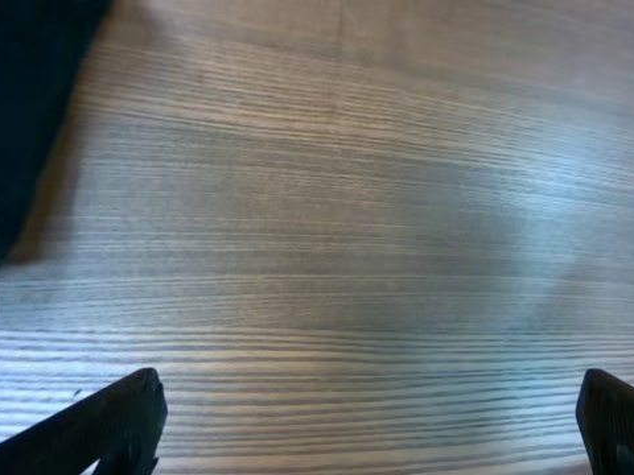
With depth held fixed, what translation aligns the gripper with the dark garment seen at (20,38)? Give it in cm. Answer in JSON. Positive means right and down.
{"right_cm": -14.8, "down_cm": -6.9}
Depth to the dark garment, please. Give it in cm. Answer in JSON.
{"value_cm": 17.8}
